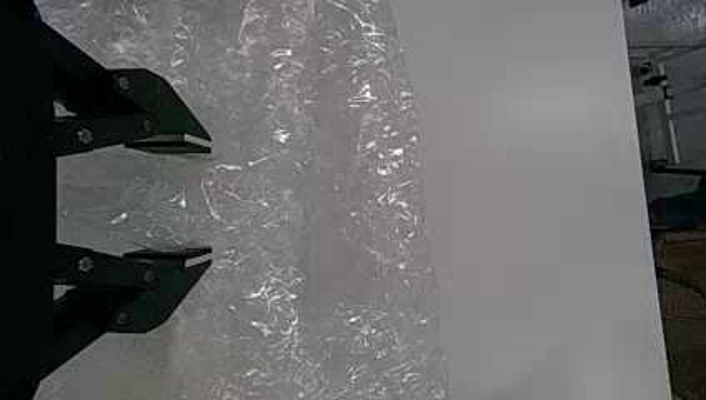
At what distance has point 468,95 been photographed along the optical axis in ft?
0.86

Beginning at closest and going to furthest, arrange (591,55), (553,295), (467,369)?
(467,369), (553,295), (591,55)

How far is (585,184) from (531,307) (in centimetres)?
11.9

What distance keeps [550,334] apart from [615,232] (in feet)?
0.38

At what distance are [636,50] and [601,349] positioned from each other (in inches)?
73.72

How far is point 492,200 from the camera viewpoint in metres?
0.26

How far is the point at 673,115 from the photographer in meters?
1.65

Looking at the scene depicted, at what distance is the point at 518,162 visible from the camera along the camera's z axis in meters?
0.28

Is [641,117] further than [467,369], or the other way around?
[641,117]

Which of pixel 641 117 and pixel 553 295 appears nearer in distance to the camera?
pixel 553 295

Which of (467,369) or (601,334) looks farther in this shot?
(601,334)

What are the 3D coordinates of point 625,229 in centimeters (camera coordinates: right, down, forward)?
(23.9, 2.8, 32.2)

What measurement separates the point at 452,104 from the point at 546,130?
95mm

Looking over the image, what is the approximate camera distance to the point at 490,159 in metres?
0.27

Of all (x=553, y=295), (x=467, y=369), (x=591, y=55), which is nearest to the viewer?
(x=467, y=369)

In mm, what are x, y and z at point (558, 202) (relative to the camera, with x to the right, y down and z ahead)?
(162, 3, 291)

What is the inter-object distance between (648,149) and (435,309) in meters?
2.02

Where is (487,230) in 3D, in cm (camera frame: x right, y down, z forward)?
(9.2, 2.3, 25.9)

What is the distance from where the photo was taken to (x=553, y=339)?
27.6 centimetres

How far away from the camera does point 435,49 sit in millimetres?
254

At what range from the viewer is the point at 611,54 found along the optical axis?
0.34 metres

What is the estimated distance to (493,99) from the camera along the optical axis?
0.895ft

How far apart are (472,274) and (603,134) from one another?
0.630ft
